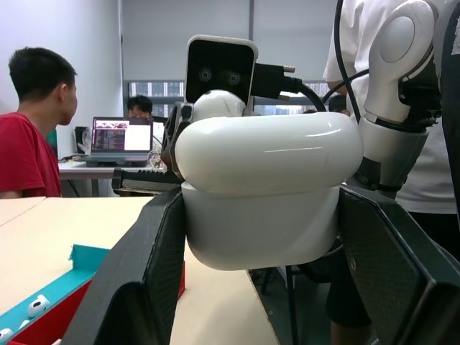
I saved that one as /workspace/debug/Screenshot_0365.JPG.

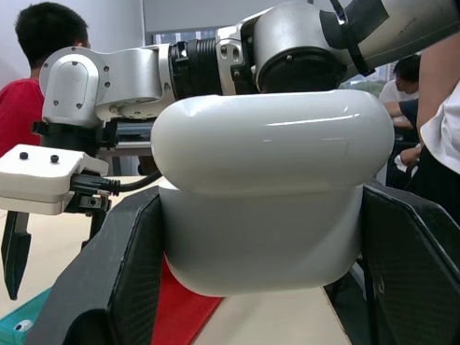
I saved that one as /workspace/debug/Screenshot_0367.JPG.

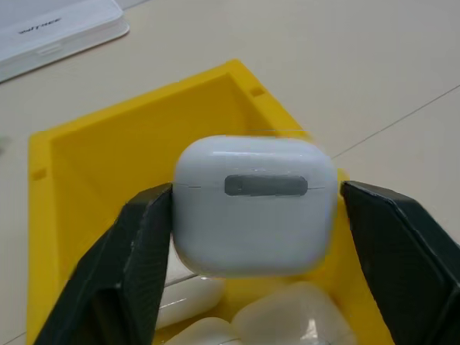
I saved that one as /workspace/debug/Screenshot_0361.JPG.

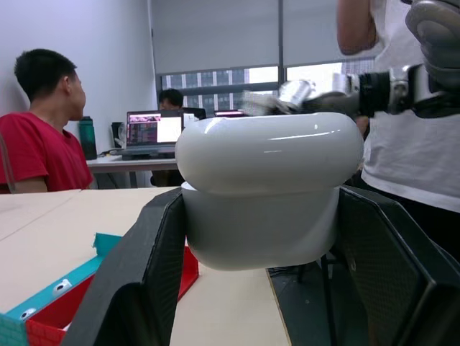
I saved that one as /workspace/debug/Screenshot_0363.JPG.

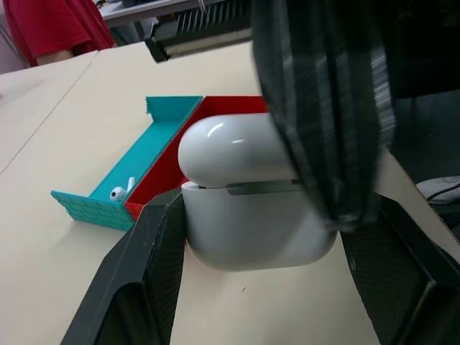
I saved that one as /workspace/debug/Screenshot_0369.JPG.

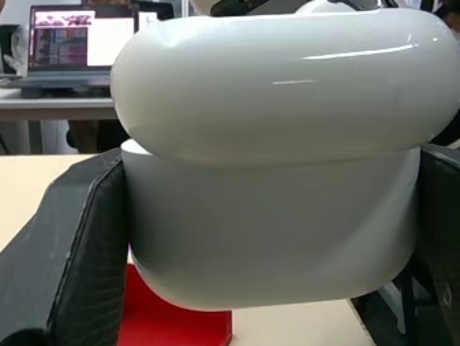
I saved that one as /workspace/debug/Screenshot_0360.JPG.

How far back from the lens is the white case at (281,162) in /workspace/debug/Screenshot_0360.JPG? Approx. 84 millimeters.
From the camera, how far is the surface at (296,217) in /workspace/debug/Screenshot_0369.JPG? Approx. 83 millimeters.
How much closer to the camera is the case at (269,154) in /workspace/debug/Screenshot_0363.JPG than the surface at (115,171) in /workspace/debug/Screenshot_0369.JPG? 257 millimeters.
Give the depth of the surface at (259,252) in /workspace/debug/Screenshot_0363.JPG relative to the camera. Approx. 92 millimeters.
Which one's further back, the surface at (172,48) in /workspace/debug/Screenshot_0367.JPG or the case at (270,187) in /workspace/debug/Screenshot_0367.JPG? The surface at (172,48) in /workspace/debug/Screenshot_0367.JPG.
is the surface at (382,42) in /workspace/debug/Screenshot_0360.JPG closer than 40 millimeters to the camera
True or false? False.
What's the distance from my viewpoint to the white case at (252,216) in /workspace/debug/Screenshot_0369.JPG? Approx. 82 millimeters.
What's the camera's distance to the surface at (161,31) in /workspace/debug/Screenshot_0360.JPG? Approx. 79 millimeters.
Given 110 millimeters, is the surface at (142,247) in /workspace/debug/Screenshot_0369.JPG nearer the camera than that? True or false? True.
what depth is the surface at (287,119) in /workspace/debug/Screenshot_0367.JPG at Approx. 77 millimeters.
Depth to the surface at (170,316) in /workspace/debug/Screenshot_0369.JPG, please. Approx. 72 millimeters.
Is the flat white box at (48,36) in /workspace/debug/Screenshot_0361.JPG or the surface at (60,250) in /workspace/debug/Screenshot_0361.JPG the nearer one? The surface at (60,250) in /workspace/debug/Screenshot_0361.JPG.
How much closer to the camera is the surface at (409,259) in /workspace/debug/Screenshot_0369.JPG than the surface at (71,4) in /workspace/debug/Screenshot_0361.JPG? 389 millimeters.
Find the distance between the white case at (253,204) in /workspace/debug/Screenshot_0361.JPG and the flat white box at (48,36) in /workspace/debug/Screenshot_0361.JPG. Approx. 434 millimeters.
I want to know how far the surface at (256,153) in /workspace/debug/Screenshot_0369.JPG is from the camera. Approx. 71 millimeters.
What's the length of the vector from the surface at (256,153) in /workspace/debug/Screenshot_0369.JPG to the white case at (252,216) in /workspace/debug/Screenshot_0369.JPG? Approx. 20 millimeters.
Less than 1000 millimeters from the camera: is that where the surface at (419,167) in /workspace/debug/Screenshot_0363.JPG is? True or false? True.
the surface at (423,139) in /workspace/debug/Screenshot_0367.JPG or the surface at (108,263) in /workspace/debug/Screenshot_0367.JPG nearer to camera The surface at (108,263) in /workspace/debug/Screenshot_0367.JPG.
